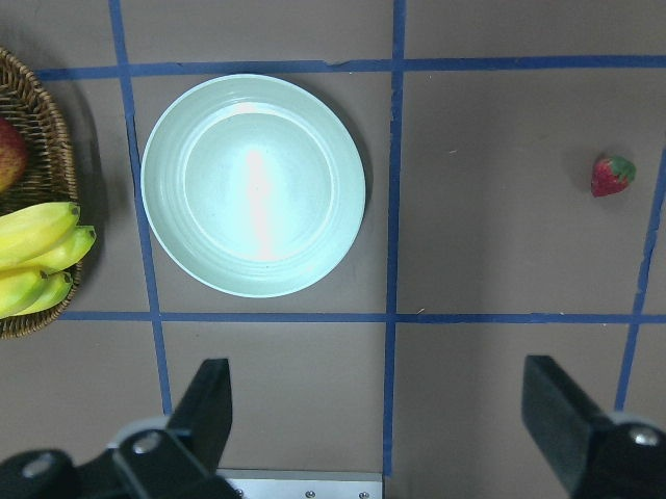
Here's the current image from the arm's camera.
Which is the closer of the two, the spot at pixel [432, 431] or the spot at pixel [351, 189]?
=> the spot at pixel [351, 189]
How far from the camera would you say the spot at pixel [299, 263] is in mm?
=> 459 mm
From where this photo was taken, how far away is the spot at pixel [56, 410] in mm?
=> 536 mm
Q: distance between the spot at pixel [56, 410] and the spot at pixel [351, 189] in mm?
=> 411 mm
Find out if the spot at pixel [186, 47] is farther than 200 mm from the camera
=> yep
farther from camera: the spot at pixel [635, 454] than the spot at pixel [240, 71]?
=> nope
